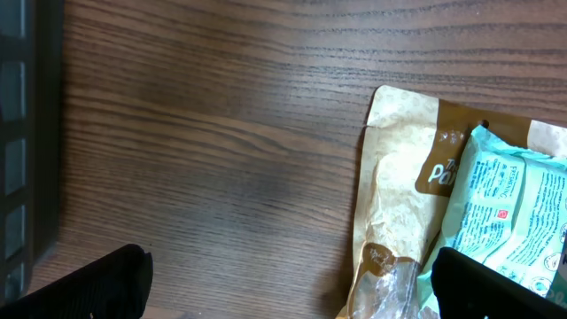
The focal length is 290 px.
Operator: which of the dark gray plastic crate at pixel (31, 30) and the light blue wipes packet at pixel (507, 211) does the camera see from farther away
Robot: the light blue wipes packet
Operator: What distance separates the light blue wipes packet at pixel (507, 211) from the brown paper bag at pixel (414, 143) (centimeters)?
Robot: 6.8 cm
